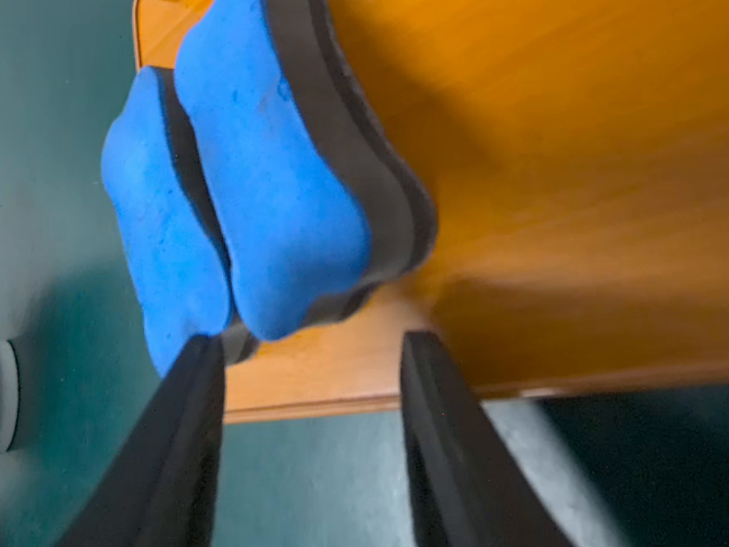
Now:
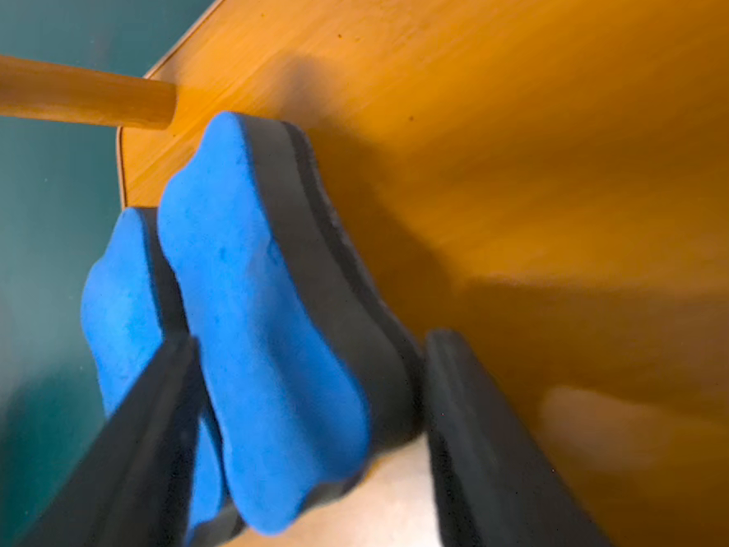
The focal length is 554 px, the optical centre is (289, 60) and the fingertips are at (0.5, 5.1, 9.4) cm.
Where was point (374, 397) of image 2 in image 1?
[376, 222]
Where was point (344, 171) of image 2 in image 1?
[353, 24]
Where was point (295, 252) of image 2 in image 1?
[304, 91]
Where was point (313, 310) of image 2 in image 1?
[320, 142]
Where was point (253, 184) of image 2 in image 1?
[266, 28]
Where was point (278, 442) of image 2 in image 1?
[282, 261]
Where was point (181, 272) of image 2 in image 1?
[195, 117]
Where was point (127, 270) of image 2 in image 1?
[143, 123]
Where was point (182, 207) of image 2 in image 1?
[197, 57]
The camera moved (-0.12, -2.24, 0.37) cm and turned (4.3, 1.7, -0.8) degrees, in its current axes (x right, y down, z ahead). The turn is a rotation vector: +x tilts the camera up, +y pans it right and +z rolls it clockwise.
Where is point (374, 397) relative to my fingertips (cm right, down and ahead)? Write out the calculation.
In image 1: (376, 222)
Lens distortion: small
Without the rotation = (376, 222) rotated by (-4.3, -1.7, 0.8) degrees = (359, 269)
Shift in y = 269 - 397 = -128 px
Pixels from centre = 269 - 60 = 209 px
Depth = (focal length * move down - pixels from centre * move ahead) / shift = (554 * (-2.24) - 209 * 0.37) / (-128) = (-1240.96 - 77.33) / (-128) = -1318.29 / (-128) = 10.3 cm
Right of the camera ~ 1.6 cm
Down from the camera ~ 5.9 cm
From the fingertips = (right, down, depth) - fingertips = (1.6, 5.9, 10.3) - (0.5, 5.1, 9.4) = (1.1, 0.8, 0.9) cm
Between the fingers? maybe
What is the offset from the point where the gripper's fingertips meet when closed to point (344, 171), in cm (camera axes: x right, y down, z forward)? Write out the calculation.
In image 1: (353, 24)
Lens distortion: small, but non-square pixels can throw off triangulation
Estimated depth ~ 13.1 cm
Right of the camera ~ 1.3 cm
Down from the camera ~ 2.4 cm
From the fingertips = (right, down, depth) - fingertips = (1.3, 2.4, 13.1) - (0.5, 5.1, 9.4) = (0.8, -2.7, 3.7) cm
Between the fingers? no
